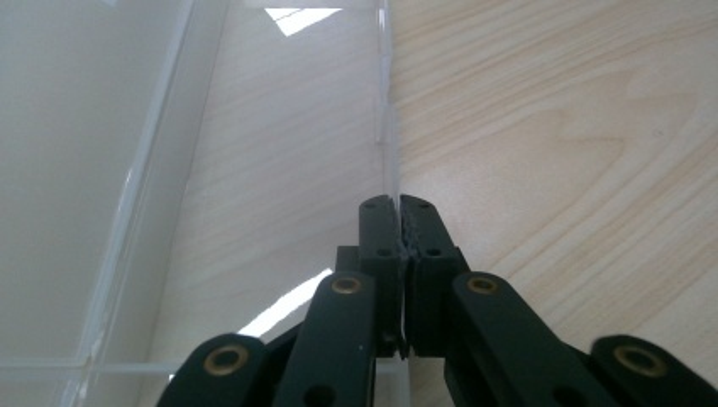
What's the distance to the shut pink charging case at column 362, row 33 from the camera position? shut pink charging case not visible
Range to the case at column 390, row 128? around 5 inches
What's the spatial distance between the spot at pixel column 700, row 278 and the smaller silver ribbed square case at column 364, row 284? smaller silver ribbed square case not found
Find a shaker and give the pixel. not in the image
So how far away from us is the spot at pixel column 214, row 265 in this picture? around 4 inches
